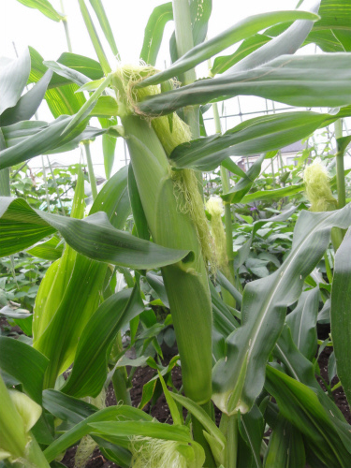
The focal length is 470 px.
What's the biggest dimension of the young corn ear near (x=172, y=237)? Answer in inches. A rough figure will do. Answer in a sentence.
Answer:
The overall length of the young corn ear near (x=172, y=237) works out to 11 in.
distance camera the young corn ear near (x=172, y=237)
Answer in inches. A rough figure will do. Answer in a sentence.
Answer:
As far as I can tell, the young corn ear near (x=172, y=237) is 16 in from the camera.
I want to know how far the corn leaf near (x=225, y=42) is from the camera. Answer in inches. A rough figure will do. Answer in a sentence.
Answer:
In this image, the depth of the corn leaf near (x=225, y=42) is roughly 14 in.
